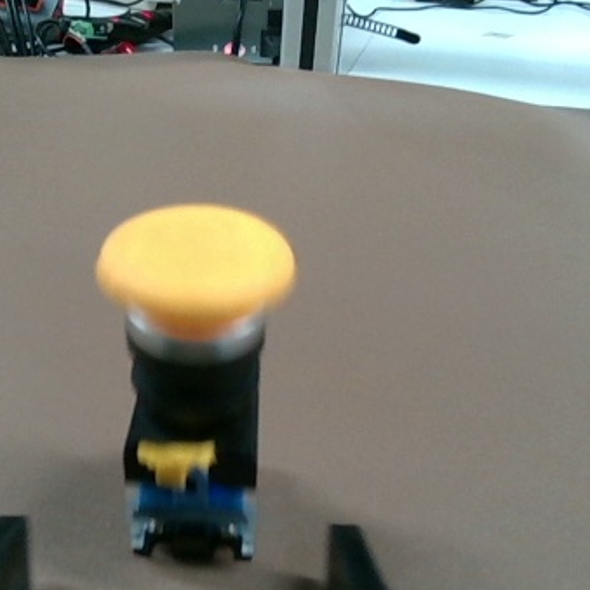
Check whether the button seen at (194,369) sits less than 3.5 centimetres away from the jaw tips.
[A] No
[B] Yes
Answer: [A]
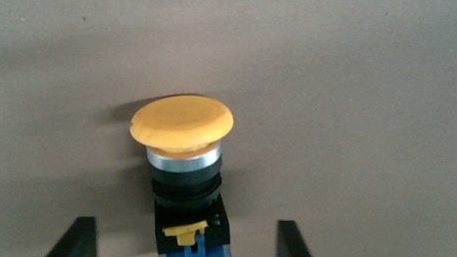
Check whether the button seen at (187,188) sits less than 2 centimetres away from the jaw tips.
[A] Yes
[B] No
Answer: [B]
